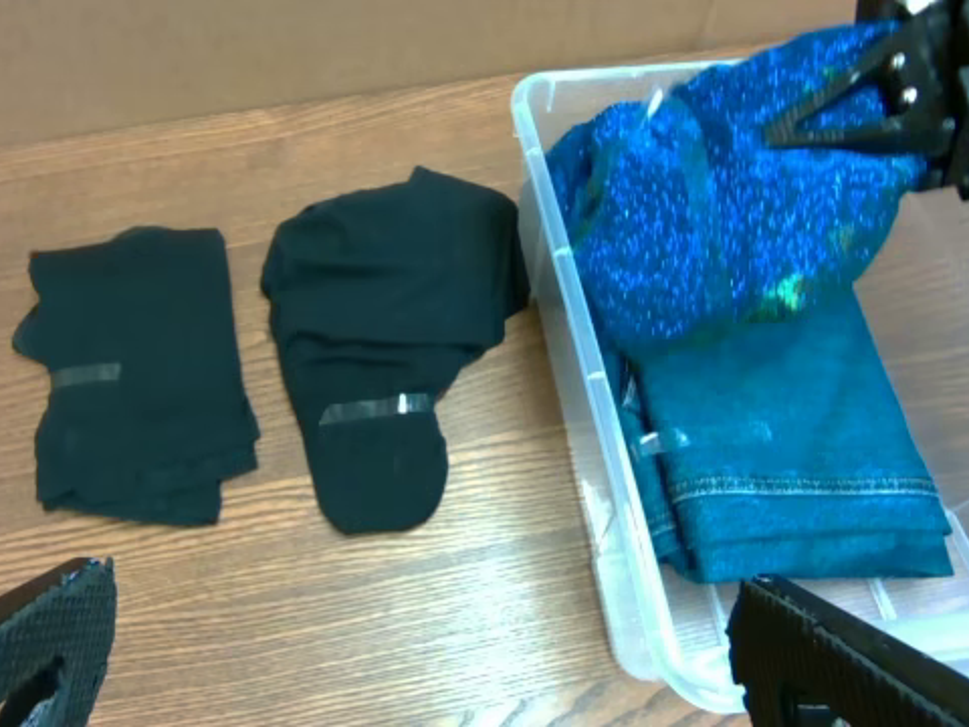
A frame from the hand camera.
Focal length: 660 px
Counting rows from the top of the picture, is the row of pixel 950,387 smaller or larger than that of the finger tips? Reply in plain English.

The row number is smaller for pixel 950,387.

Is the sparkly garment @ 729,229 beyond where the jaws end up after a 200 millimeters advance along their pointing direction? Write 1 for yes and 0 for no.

1

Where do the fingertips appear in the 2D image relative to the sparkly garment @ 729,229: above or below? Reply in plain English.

In the 2D image, the fingertips are below the sparkly garment @ 729,229.

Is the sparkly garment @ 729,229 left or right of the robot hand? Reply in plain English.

Relative to my fingers, the sparkly garment @ 729,229 is on my right.

